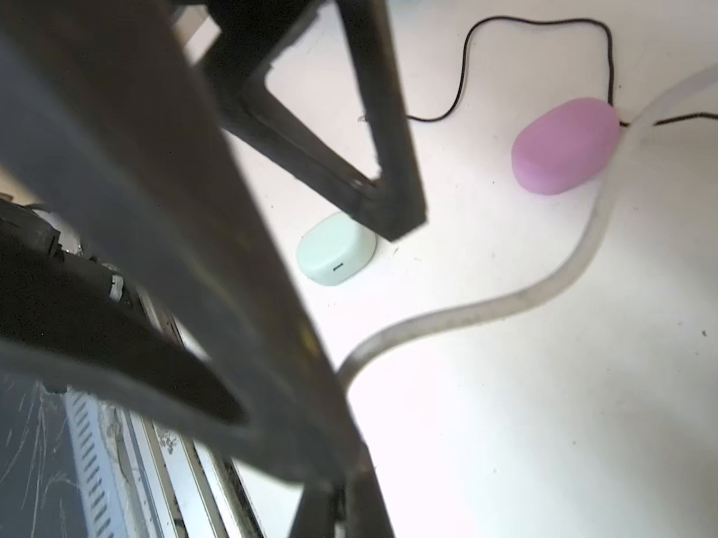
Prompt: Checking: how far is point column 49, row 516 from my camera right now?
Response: 34.2 centimetres

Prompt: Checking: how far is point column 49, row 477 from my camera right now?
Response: 35.9 centimetres

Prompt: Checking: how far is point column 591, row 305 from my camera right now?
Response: 22.2 centimetres

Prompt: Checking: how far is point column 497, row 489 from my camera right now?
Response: 21.3 centimetres

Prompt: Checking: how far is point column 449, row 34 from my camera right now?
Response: 32.7 centimetres

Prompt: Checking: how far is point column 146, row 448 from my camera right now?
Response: 31.8 centimetres

